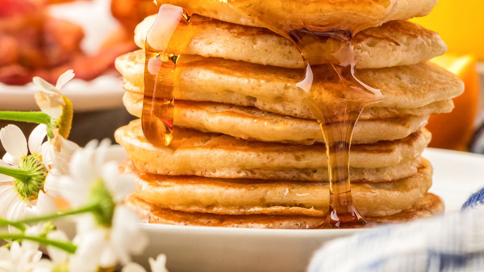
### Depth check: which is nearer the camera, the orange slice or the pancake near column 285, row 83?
pancake

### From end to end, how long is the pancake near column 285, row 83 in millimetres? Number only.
97

